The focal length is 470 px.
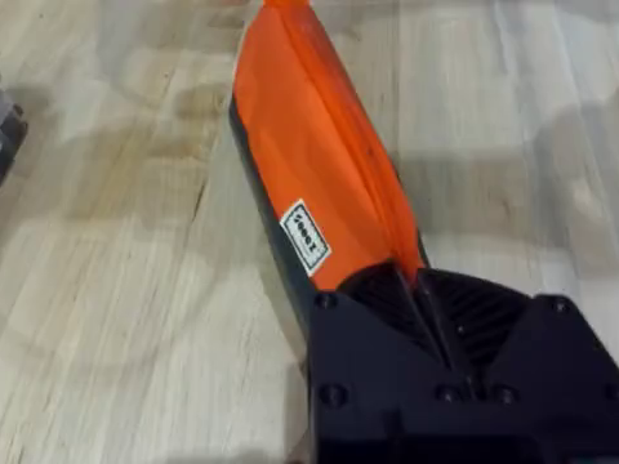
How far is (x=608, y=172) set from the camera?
0.347 m

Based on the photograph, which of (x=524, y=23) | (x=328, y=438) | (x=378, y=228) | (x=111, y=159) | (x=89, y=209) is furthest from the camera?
(x=524, y=23)

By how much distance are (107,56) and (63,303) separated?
216mm

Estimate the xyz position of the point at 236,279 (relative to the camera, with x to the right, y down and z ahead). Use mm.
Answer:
(-45, 29, 290)

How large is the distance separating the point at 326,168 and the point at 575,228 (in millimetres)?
206

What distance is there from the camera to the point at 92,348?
10.43 inches

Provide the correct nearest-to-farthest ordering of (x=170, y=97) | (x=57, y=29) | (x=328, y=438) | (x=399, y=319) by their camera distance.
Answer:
(x=328, y=438), (x=399, y=319), (x=170, y=97), (x=57, y=29)

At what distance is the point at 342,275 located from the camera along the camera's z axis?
207 millimetres

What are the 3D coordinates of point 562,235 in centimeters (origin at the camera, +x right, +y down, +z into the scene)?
(17.0, 0.2, 31.8)

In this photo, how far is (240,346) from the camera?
0.269 metres

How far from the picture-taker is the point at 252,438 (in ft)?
0.805

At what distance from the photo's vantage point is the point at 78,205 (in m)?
0.312

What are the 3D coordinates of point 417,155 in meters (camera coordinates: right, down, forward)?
(0.079, -0.056, 0.347)

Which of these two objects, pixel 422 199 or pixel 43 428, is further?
pixel 422 199

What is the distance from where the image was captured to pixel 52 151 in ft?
1.092

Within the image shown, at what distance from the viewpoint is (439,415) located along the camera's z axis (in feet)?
0.351

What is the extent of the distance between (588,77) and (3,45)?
19.14 inches

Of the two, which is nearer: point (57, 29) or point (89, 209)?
point (89, 209)

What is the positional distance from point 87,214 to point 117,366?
10.7 centimetres

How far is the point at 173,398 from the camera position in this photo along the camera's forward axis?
0.254 meters

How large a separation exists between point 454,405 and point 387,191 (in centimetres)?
10.5

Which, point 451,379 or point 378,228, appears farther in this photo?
point 378,228
